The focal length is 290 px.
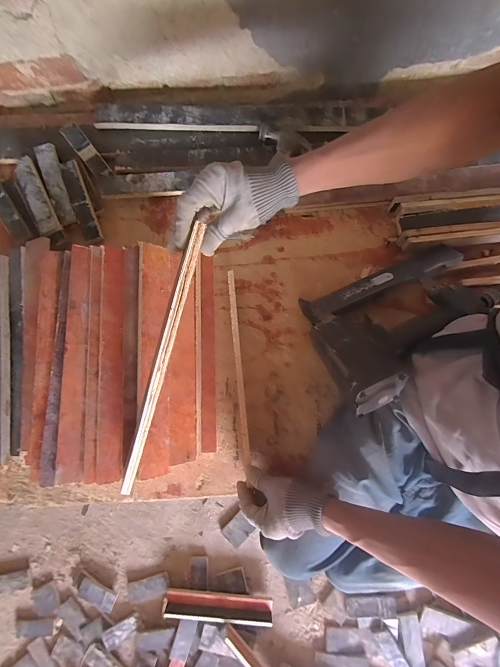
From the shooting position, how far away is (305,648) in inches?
42.28

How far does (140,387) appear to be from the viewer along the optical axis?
45.4 cm

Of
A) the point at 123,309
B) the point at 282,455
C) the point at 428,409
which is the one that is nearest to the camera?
the point at 428,409

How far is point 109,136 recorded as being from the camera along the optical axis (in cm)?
59.8

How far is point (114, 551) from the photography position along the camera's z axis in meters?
1.13

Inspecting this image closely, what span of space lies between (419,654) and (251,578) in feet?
2.09

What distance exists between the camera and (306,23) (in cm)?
52.5

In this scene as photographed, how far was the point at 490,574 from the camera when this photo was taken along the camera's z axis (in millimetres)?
282

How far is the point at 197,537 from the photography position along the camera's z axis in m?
1.13

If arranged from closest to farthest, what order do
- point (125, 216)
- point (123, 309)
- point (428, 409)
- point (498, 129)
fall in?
point (498, 129) < point (428, 409) < point (123, 309) < point (125, 216)

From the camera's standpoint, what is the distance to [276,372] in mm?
563

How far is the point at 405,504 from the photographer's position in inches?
17.75

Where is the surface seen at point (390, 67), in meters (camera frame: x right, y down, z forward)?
(0.298, -0.565, 0.622)

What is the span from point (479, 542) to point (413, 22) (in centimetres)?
82.8

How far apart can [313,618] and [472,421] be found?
1196 millimetres

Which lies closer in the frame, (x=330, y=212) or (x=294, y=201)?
(x=294, y=201)

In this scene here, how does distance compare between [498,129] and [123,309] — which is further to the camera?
[123,309]

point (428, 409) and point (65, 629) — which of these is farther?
point (65, 629)

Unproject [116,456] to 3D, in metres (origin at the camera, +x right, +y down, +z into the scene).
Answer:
(-0.208, 0.191, 0.457)

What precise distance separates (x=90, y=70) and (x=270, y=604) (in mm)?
1639

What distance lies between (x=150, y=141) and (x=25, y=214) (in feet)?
0.94

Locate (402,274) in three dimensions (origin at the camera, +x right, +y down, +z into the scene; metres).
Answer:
(0.282, -0.109, 0.539)

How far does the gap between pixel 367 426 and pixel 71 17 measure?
0.82m
